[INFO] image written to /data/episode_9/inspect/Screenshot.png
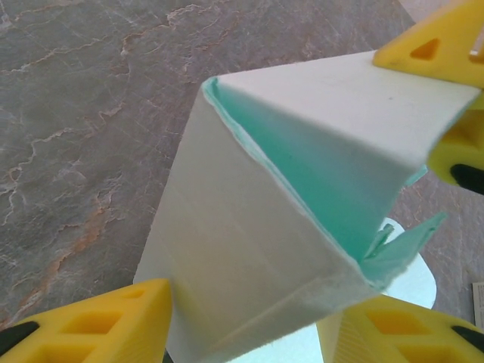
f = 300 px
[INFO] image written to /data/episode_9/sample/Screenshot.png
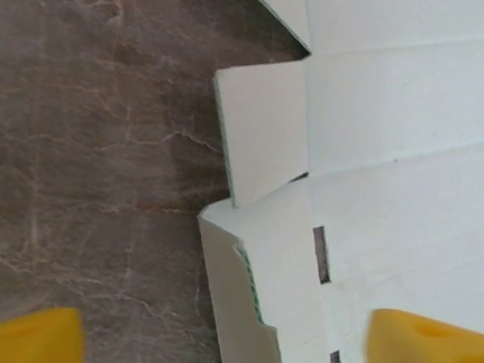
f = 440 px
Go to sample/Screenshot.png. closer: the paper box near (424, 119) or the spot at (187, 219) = spot at (187, 219)
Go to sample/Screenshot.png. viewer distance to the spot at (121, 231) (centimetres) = 12.8
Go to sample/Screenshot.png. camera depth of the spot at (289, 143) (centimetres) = 13.9
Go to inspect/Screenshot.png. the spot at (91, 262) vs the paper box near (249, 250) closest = paper box near (249, 250)
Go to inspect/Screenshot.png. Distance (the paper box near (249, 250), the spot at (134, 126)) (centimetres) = 12.7
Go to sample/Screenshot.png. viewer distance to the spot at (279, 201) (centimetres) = 14.8
